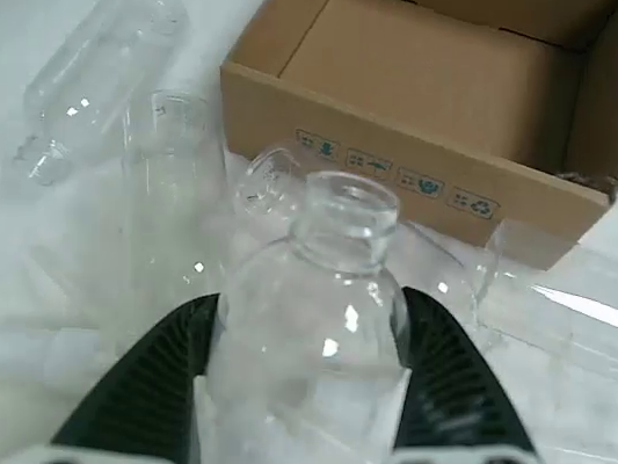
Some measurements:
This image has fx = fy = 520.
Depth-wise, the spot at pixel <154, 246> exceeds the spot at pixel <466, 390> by 5.1 inches.
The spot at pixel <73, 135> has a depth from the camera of 9.9 inches.
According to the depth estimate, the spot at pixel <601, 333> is 8.4 inches from the camera.
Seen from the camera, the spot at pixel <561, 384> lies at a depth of 7.9 inches.
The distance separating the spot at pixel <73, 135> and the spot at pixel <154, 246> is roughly 3.0 inches.
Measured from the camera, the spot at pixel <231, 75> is 8.2 inches away.
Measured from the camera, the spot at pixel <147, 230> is 9.0 inches away.
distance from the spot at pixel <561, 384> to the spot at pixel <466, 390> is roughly 5.2 inches
